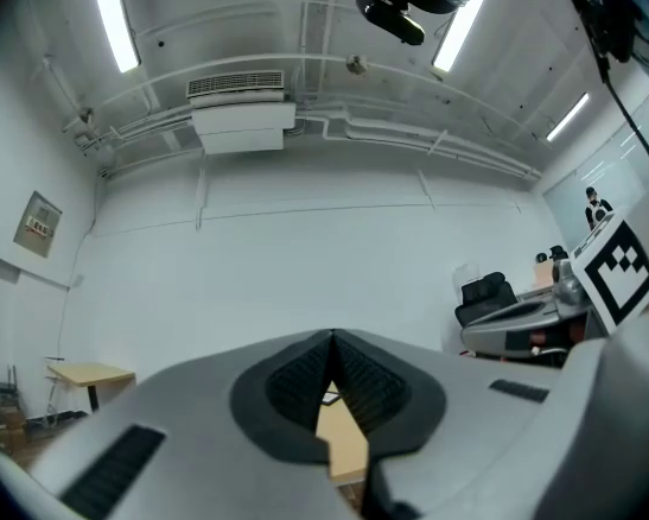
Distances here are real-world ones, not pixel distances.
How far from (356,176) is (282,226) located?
0.948 m

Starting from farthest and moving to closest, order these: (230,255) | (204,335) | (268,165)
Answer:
(268,165) → (230,255) → (204,335)

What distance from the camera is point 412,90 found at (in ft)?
4.709

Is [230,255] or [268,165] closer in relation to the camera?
[230,255]

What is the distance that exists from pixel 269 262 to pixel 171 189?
1.274 m

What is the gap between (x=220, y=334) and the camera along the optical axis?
1084 millimetres

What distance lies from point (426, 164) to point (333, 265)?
1970 millimetres

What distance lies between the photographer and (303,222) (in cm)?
144.6

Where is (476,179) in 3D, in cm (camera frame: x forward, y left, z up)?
(216.1, -243.5, 123.9)

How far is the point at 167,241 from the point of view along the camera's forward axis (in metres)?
1.209

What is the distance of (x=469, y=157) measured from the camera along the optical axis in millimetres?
1750

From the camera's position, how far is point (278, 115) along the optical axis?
3.809ft

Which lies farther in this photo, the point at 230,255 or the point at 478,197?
the point at 478,197

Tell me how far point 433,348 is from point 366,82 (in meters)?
2.674

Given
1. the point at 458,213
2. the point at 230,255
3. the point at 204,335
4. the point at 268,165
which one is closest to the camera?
the point at 204,335

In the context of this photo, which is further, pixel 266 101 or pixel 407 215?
pixel 407 215

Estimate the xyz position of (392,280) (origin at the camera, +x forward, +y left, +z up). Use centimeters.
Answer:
(139.1, -54.4, -17.3)

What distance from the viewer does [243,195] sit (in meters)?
1.456

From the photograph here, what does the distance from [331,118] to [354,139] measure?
0.298 metres

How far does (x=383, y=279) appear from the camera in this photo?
4.541 ft

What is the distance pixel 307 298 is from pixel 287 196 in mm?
899

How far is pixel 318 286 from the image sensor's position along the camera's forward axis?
1296mm

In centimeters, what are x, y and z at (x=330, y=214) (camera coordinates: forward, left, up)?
(151.1, -5.1, 39.6)
